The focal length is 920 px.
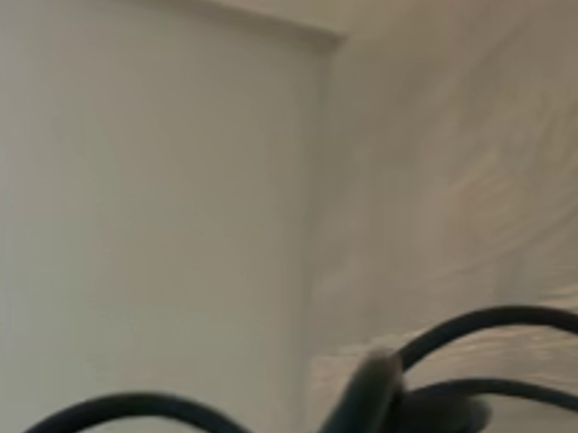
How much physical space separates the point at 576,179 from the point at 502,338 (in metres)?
0.126

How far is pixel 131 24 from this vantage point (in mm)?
1138

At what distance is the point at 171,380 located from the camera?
104.7cm

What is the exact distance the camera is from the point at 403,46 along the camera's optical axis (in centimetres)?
90.4

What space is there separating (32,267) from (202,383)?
0.219 m

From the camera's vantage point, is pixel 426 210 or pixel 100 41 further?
pixel 100 41

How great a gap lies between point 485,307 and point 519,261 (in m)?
0.055

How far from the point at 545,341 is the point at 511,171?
0.452ft

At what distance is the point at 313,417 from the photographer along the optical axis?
3.321 ft

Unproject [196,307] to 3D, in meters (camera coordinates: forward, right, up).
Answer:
(1.073, -0.100, -0.105)

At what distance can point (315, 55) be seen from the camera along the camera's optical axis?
3.877 ft

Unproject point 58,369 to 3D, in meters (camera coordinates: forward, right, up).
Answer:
(1.028, -0.243, -0.166)

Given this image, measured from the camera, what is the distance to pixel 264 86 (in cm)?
115.6

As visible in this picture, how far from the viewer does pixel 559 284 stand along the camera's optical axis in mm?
555

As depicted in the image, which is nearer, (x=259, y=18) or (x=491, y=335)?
(x=491, y=335)

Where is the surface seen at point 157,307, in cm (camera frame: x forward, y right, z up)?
(106.5, -14.3, -10.4)

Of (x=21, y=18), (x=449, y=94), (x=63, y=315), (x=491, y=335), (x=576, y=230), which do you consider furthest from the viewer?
(x=21, y=18)

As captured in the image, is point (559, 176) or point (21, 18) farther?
point (21, 18)

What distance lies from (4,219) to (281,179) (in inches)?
12.16

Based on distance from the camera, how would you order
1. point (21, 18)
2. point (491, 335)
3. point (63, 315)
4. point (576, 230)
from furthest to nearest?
point (21, 18), point (63, 315), point (491, 335), point (576, 230)

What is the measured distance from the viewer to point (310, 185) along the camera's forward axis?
1.145m

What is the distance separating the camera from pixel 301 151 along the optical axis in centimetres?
114.7

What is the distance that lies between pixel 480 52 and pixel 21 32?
0.585 meters
